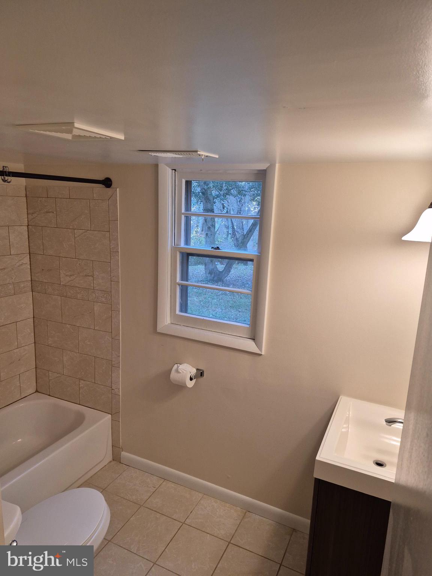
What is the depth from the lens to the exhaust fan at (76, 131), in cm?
141.3
